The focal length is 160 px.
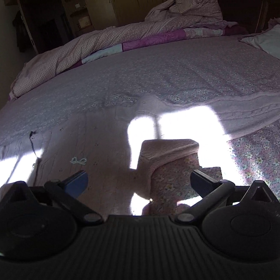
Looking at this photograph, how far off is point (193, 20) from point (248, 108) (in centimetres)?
95.3

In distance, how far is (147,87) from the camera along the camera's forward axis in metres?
0.406

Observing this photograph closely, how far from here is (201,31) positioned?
2.596ft

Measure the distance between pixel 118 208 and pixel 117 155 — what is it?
91mm

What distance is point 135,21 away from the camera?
1998 millimetres

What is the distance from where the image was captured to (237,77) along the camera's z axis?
360 millimetres

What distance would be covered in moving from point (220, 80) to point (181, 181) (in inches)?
12.45

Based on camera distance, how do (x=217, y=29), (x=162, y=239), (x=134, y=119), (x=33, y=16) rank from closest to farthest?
1. (x=162, y=239)
2. (x=134, y=119)
3. (x=217, y=29)
4. (x=33, y=16)

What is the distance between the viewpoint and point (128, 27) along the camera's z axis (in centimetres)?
83.7

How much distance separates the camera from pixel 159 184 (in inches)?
7.83

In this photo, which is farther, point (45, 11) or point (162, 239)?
point (45, 11)

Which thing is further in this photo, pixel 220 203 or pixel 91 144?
pixel 91 144

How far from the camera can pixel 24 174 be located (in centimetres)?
27.0

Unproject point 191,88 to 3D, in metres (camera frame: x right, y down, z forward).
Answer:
(0.122, -0.122, 0.358)

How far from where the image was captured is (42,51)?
2218 millimetres

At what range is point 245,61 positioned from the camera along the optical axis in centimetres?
42.6

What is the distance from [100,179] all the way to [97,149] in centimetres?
6.7

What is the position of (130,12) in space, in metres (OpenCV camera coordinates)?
(-0.142, -1.945, 1.887)

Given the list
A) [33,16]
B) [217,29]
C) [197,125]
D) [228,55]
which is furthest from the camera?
[33,16]

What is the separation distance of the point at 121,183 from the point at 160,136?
10.4 cm

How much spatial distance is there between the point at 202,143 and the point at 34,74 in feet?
3.422

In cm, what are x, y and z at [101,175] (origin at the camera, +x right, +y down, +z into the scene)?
(-5.7, 5.4, 23.5)

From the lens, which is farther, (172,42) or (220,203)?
(172,42)
